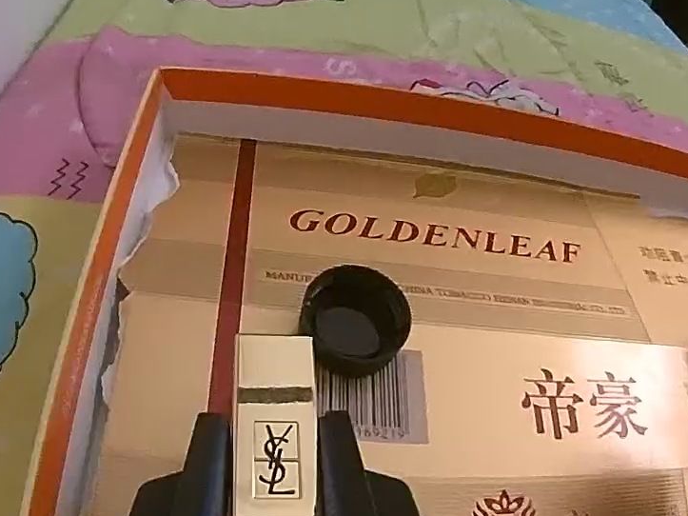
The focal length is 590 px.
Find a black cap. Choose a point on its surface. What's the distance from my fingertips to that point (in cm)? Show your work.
Where the fingertips would meet: at (273, 430), depth ≈ 13.1 cm
Black cap: at (354, 311), depth ≈ 16.3 cm
Ahead = object depth - fingertip depth = 16.3 - 13.1 = 3.2 cm
Right of the fingertips ≈ 2.3 cm
Down from the fingertips ≈ -2.5 cm
Straight-line distance = √(ahead² + right² + down²) = √(3.2² + 2.3² + (-2.5)²) = 4.7 cm
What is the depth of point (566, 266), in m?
0.20
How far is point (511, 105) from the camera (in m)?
0.27
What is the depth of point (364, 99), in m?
0.21
